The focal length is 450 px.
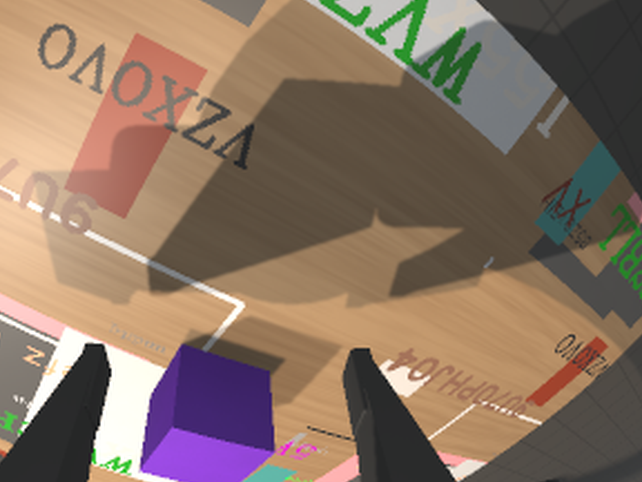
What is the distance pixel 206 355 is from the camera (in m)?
0.175

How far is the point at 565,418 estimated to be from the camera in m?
0.274

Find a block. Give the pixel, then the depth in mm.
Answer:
[208, 420], 151 mm

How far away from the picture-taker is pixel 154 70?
0.113m

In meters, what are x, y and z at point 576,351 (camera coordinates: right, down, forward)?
(0.147, 0.062, 0.226)

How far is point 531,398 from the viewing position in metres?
0.245

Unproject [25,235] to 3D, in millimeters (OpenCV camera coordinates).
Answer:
(-102, -1, 134)

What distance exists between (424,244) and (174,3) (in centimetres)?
11.5

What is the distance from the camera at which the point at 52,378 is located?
6.94 inches

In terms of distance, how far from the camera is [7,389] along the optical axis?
0.584ft

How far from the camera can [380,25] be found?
0.118 metres

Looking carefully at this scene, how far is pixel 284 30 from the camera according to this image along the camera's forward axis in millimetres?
114
